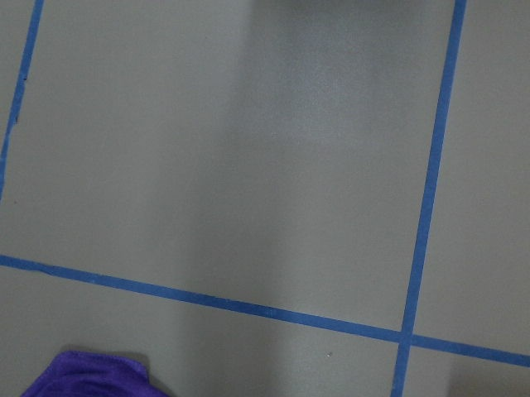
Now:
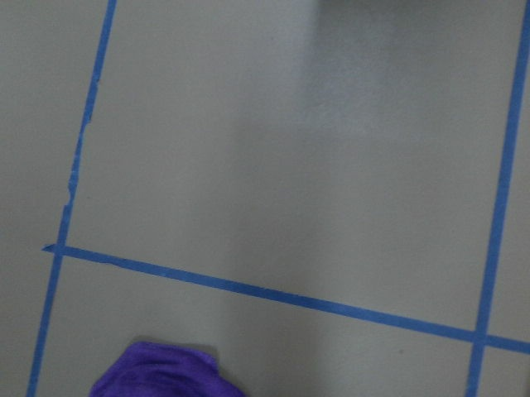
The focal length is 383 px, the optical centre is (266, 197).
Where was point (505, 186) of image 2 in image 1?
[432, 188]
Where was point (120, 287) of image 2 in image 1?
[48, 294]
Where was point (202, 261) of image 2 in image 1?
[133, 266]
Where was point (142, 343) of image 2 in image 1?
[70, 352]
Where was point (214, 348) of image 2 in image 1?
[146, 355]
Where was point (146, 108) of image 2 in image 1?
[75, 108]
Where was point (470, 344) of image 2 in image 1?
[397, 344]
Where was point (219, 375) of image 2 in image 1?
[149, 382]
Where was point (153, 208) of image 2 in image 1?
[82, 211]
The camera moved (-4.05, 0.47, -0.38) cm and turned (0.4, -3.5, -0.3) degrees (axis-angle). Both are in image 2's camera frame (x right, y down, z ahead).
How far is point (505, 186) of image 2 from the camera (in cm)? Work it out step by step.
Match in image 1: (432, 188)
Lens distortion: small
Without the rotation = (432, 188) rotated by (-0.4, 3.5, 0.3) degrees = (461, 191)
Parallax in x = 461 - 505 = -44 px
Pixels from centre = 461 - 266 = 195 px
Depth = (focal length * move right - pixels from centre * move ahead) / parallax = (383 * (-4.05) - 195 * (-0.38)) / (-44) = (-1551.15 - (-74.1)) / (-44) = -1477.05 / (-44) = 33.6 cm
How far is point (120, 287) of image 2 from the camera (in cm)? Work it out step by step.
Match in image 1: (48, 294)
Lens distortion: small
Without the rotation = (48, 294) rotated by (-0.4, 3.5, 0.3) degrees = (77, 293)
Parallax in x = 77 - 120 = -43 px
Pixels from centre = 77 - 266 = -189 px
Depth = (focal length * move right - pixels from centre * move ahead) / parallax = (383 * (-4.05) - (-189) * (-0.38)) / (-43) = (-1551.15 - 71.82) / (-43) = -1622.97 / (-43) = 37.7 cm
